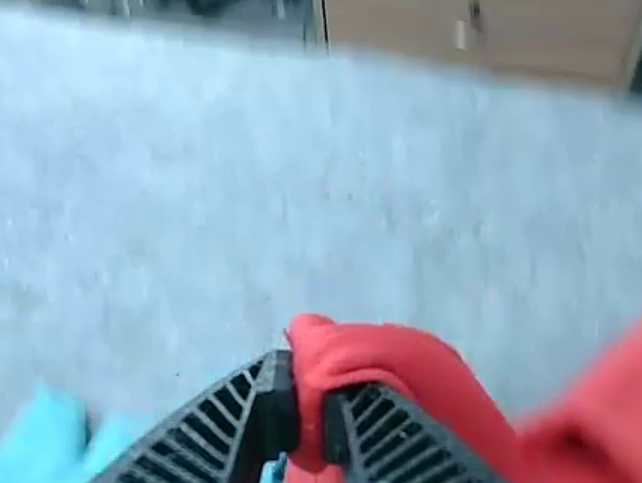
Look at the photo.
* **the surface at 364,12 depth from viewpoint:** 1103 millimeters.
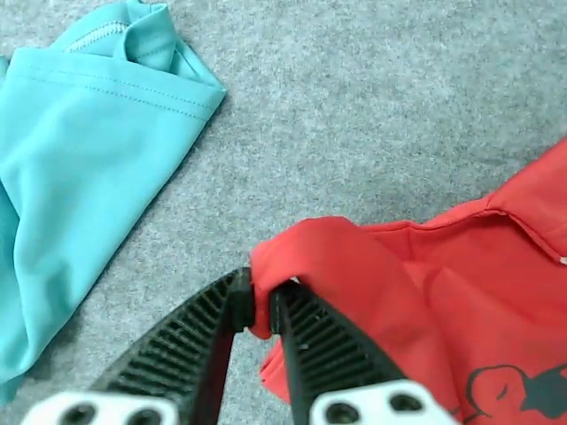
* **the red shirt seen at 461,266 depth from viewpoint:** 182 millimeters.
